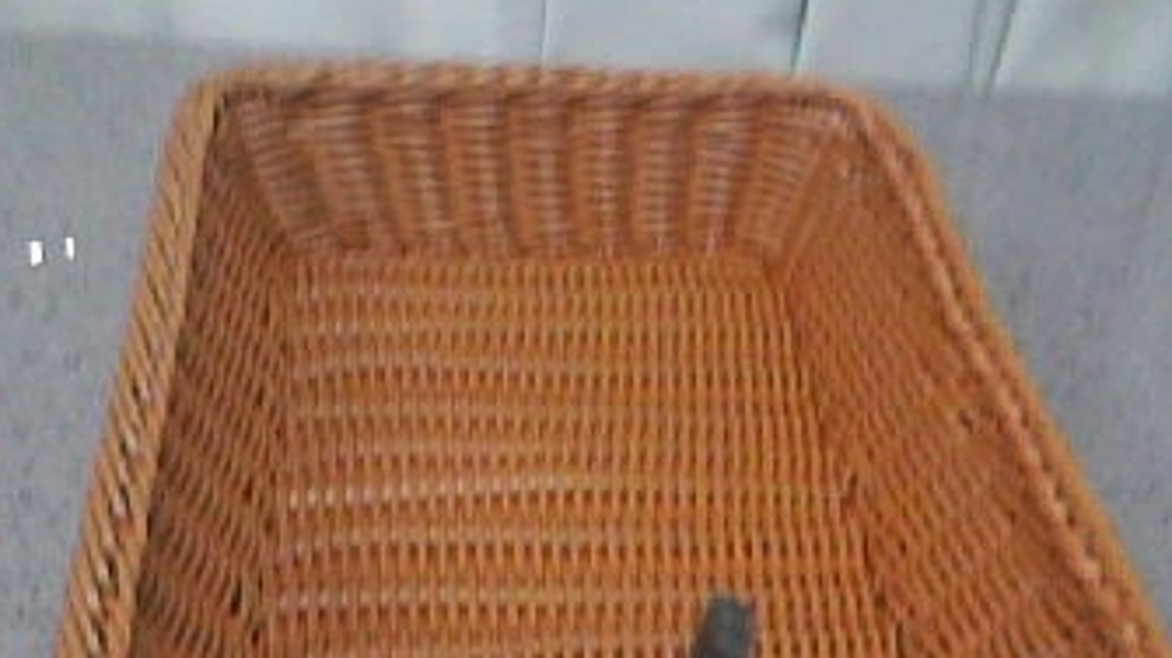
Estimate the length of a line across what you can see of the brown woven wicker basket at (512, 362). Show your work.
True size ~ 24.3 cm
Opposite edges: (86, 515), (1051, 423)
Size in the image = sqrt((1051 - 86)**2 + (515 - 423)**2) = 969 px
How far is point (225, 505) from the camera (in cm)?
45.2
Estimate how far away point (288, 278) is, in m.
0.571
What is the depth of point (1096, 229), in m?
0.694
